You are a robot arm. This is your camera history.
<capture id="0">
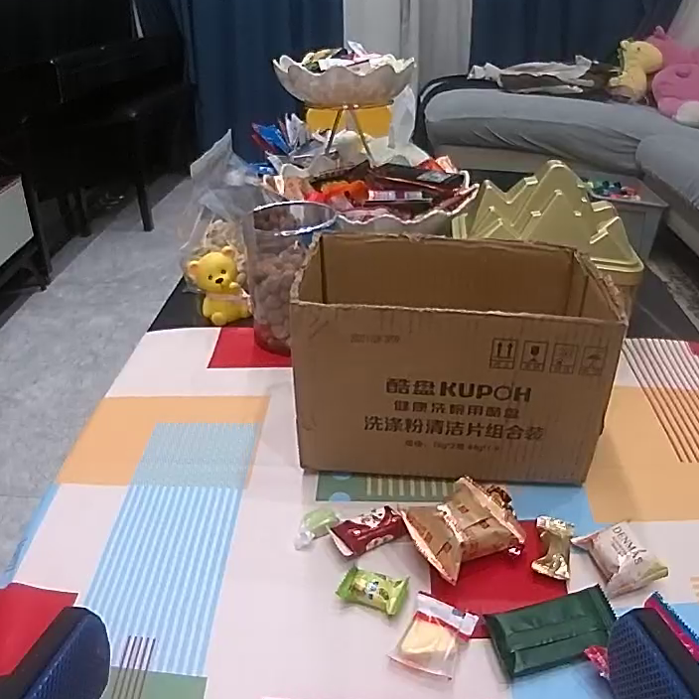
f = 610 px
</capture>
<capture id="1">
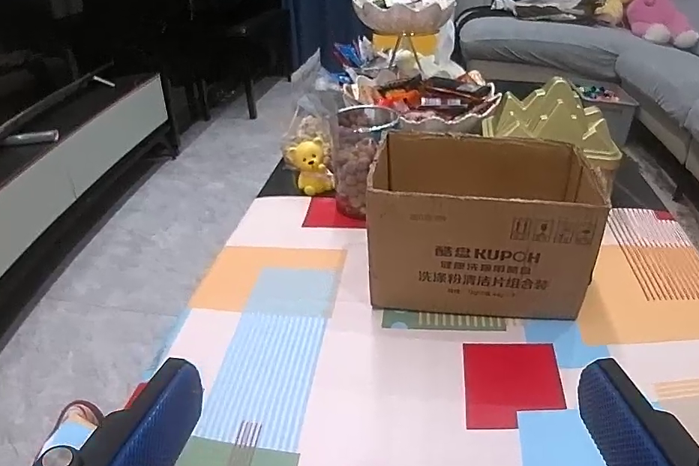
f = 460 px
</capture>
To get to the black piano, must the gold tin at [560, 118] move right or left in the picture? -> Left
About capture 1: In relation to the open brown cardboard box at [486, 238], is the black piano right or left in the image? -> Left
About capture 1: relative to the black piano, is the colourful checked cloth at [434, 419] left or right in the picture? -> Right
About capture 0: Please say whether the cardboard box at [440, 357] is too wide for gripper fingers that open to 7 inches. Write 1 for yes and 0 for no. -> 1
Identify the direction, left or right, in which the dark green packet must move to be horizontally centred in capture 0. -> Left
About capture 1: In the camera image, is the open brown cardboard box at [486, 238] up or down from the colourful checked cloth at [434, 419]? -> Up
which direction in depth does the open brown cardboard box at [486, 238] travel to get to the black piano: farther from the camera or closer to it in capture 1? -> Farther
